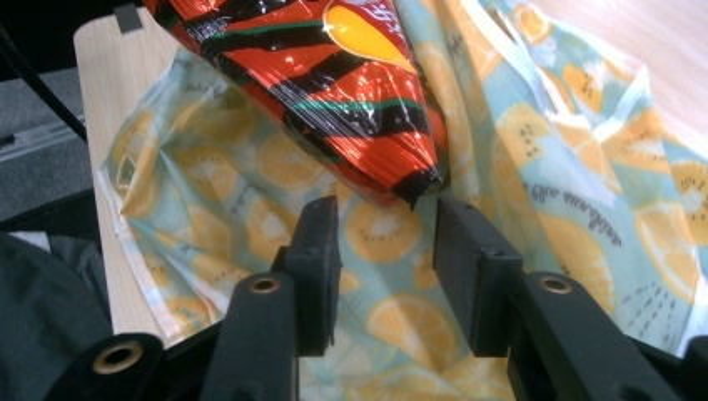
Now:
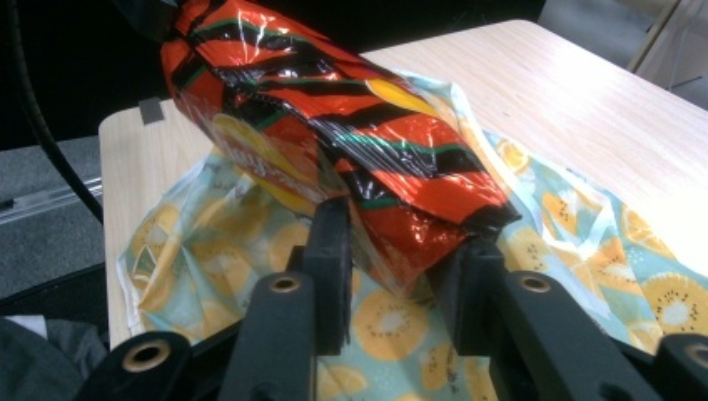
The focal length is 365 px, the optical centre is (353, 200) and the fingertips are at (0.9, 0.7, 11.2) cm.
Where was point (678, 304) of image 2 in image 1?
[693, 192]
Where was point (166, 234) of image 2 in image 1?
[143, 140]
